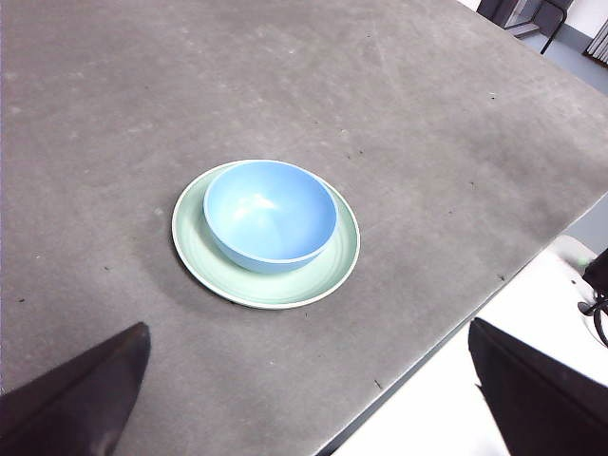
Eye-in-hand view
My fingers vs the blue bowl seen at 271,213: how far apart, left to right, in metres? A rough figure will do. Left 0.05 m
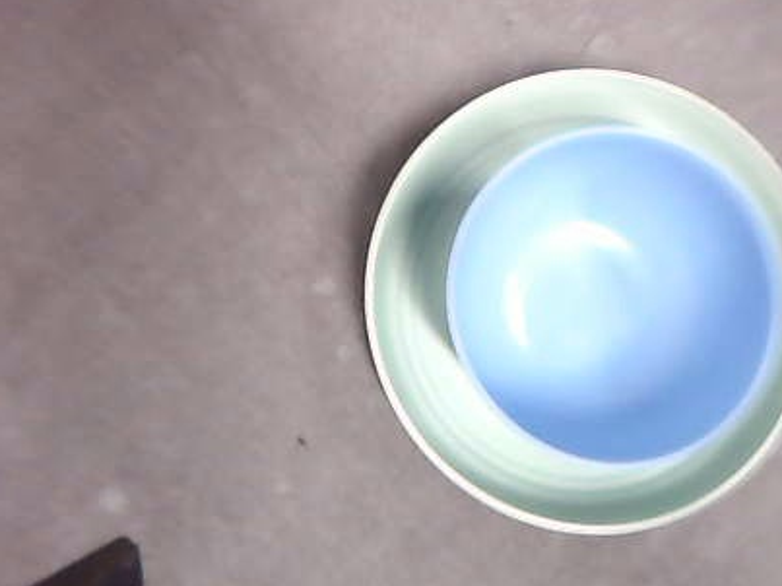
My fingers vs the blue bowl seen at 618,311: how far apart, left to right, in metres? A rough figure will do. Right 0.07 m
